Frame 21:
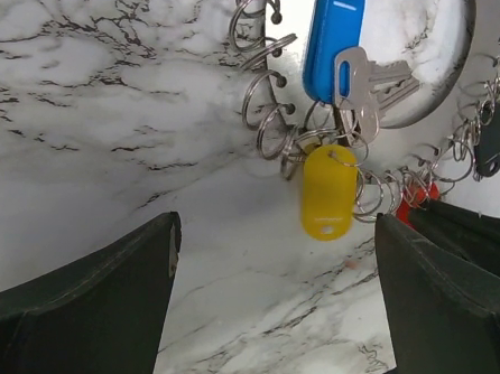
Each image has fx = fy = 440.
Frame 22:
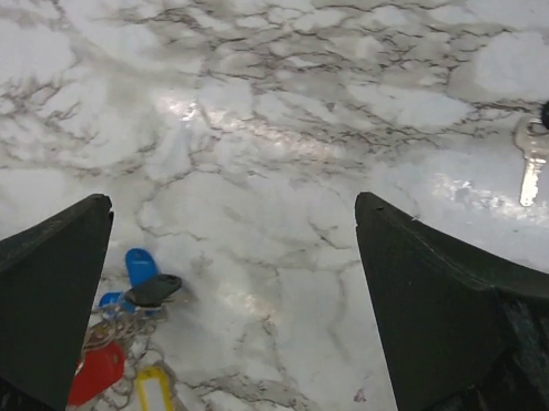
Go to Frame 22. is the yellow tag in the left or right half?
left
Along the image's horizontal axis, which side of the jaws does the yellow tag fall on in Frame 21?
right
